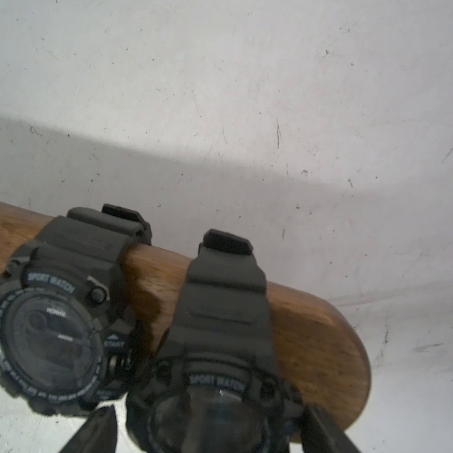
Sideways move to line up with the inner black sport watch at 52,336, please.

It comes to 5.1 cm left.

How far laterally do the gripper fingers have to travel to be aligned with the outer black sport watch at 221,308?

Probably 0.4 cm right.

Estimate the distance between the camera and the inner black sport watch at 52,336.

The inner black sport watch at 52,336 sits about 9.9 cm away.

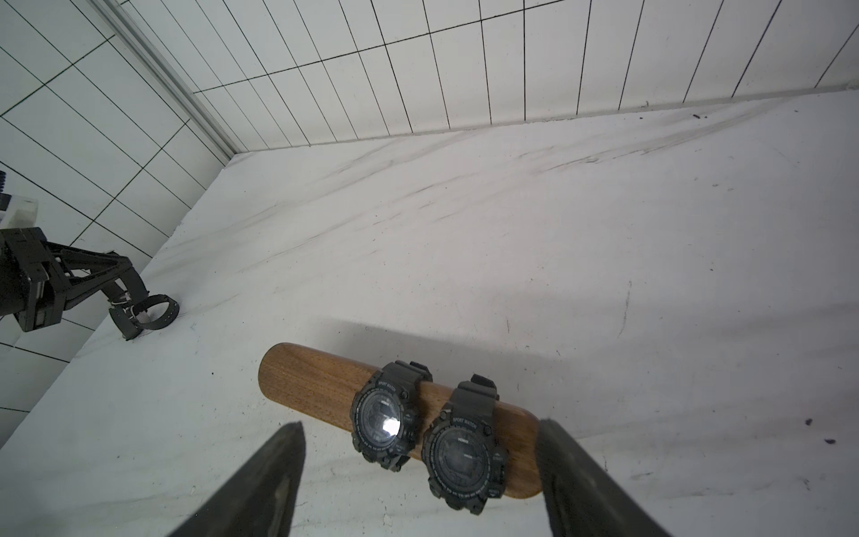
Sideways move to line up with the black sport watch at 386,419, please.

It comes to 2.3 cm left.

Estimate the distance between the camera and the black sport watch at 386,419.

The black sport watch at 386,419 sits about 21.3 cm away.

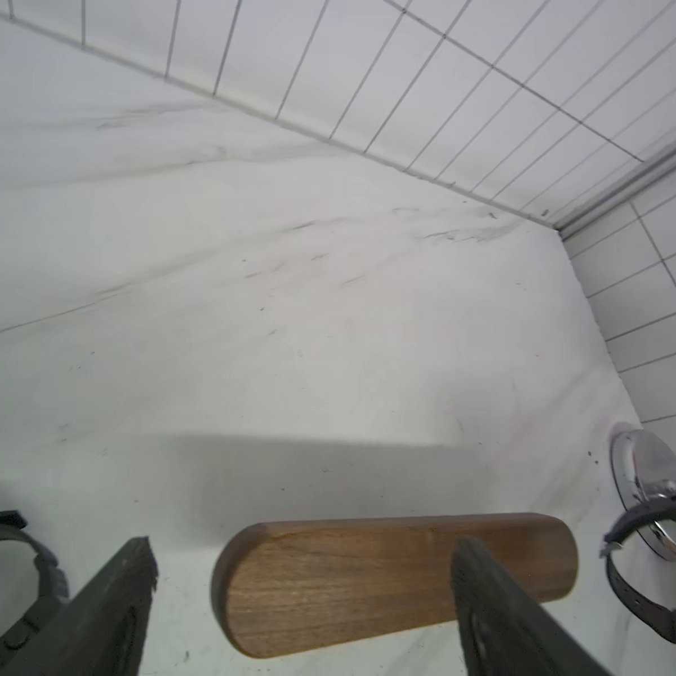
Sideways move to line up with the stand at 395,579, please.

It comes to 5.2 cm right.

Estimate the distance between the camera and the stand.

The stand sits about 19.4 cm away.

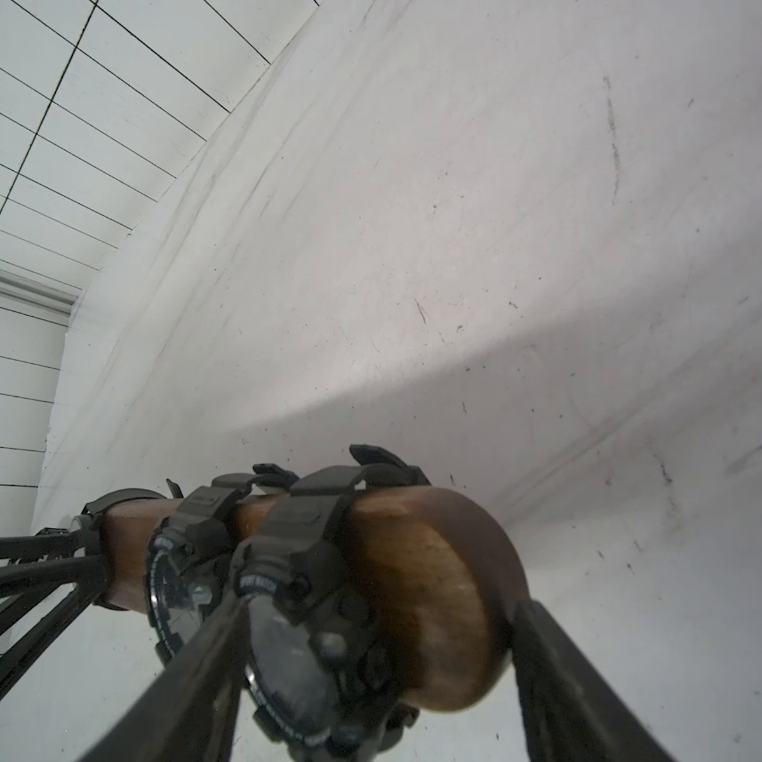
Sideways move to line up with the end watch at 315,632, please.

It comes to 1.6 cm left.

Estimate the distance between the camera and the end watch at 315,632.

The end watch at 315,632 sits about 10.0 cm away.

